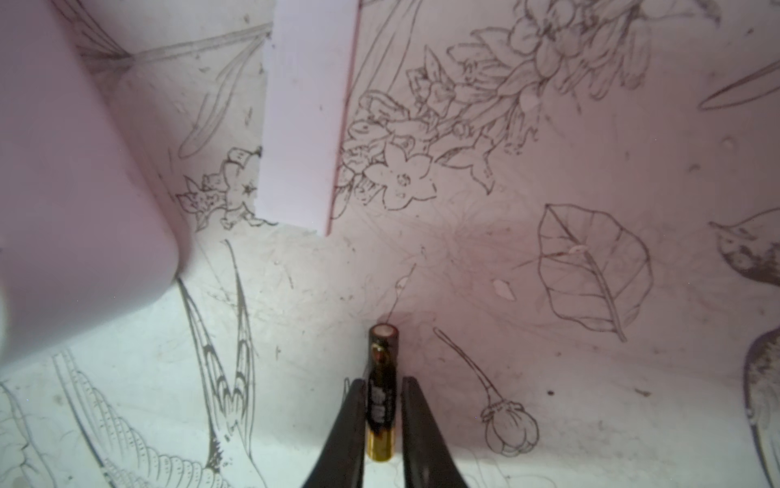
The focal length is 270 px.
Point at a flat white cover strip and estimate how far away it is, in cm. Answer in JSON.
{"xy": [306, 114], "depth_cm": 8.6}
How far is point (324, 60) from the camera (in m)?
0.084
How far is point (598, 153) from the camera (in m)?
0.084
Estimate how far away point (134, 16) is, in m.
0.086
